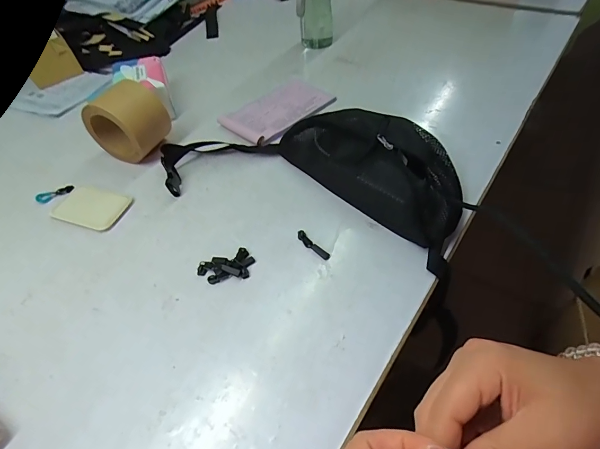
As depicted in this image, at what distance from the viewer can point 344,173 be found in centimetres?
46.3

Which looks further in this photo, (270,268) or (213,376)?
(270,268)

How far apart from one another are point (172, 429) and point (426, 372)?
0.36m

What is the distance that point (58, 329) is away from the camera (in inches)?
15.85

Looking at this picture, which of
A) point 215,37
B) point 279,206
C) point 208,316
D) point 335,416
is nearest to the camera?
point 335,416

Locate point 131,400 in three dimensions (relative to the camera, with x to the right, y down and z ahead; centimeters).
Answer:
(-16.4, 17.1, 34.7)

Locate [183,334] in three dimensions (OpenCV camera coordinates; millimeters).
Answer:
(-128, 120, 390)

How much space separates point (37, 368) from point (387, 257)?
0.40 meters

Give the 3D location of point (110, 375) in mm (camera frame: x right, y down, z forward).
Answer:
(-194, 155, 364)

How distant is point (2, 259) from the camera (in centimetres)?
47.3

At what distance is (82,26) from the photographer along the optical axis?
0.85 metres

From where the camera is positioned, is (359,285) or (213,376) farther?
(359,285)

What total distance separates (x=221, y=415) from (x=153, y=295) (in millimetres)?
163

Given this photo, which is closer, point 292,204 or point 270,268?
point 270,268

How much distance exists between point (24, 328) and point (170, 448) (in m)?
0.23

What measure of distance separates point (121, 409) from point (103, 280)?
0.526 feet

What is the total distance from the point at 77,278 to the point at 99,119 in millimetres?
235

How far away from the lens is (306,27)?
0.76m

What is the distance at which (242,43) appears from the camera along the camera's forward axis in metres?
0.81

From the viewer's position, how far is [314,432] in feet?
1.05

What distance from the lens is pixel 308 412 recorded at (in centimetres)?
33.2

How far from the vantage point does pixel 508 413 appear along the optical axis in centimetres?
20.0

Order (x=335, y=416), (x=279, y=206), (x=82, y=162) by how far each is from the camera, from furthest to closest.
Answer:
(x=82, y=162) → (x=279, y=206) → (x=335, y=416)
